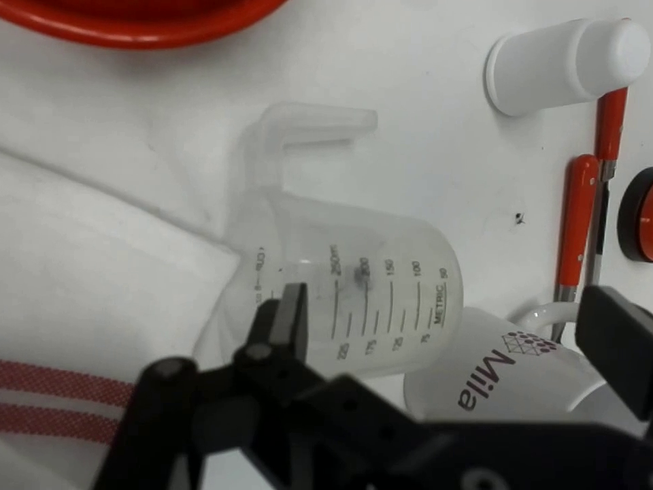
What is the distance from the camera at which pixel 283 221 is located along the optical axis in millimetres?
220

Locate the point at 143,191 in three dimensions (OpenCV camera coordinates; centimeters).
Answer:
(-7.5, -2.2, 20.8)

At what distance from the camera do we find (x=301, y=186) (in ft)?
0.779

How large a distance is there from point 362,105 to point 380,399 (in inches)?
7.06

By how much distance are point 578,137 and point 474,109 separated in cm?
9.1

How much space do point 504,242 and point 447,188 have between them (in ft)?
0.194

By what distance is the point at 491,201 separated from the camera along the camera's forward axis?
0.294 m

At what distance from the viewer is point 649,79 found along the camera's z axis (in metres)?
0.339

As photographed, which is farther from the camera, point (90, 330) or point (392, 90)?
point (392, 90)

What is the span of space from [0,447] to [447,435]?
13.5 cm

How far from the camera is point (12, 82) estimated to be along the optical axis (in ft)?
0.596

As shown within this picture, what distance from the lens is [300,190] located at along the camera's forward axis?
0.780 ft

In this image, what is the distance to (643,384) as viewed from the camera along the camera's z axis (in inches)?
4.95

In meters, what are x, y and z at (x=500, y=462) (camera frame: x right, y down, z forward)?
(0.029, 0.036, 0.081)

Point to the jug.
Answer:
(358, 280)

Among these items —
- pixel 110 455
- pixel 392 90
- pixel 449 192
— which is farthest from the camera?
pixel 449 192

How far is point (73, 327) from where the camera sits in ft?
0.643

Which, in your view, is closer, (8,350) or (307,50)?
(8,350)
